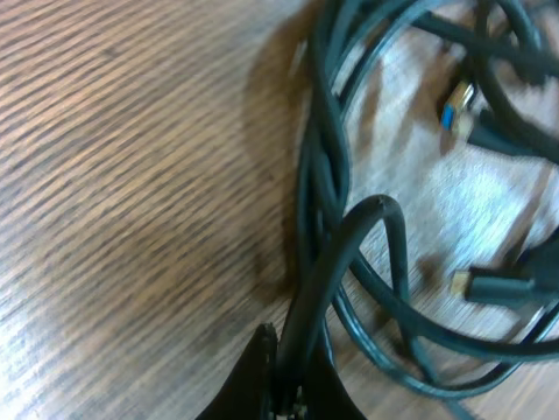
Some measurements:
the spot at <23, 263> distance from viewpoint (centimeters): 9
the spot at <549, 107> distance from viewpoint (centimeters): 17
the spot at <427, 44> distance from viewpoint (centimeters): 14
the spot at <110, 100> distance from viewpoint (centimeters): 10
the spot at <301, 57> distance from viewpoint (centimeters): 12
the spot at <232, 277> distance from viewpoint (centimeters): 11
